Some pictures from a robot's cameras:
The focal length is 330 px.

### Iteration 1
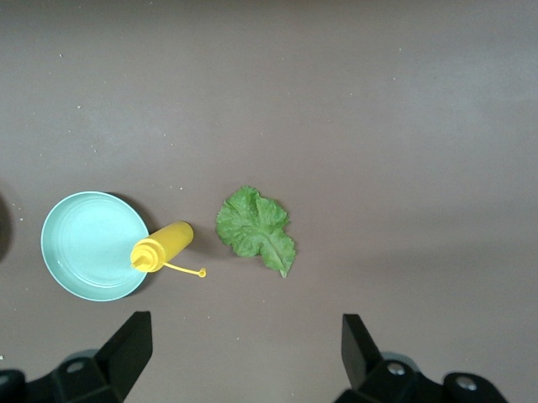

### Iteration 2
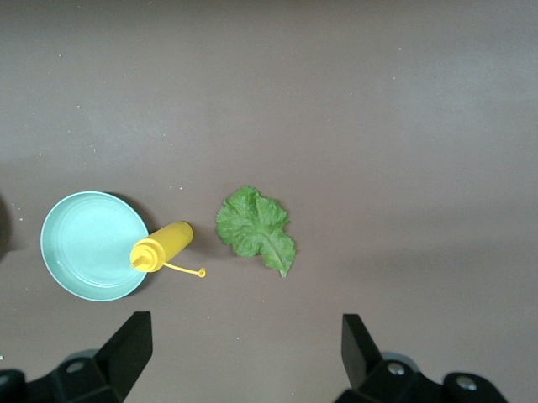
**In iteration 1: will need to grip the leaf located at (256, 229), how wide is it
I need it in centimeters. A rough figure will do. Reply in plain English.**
That'd be about 14 cm.

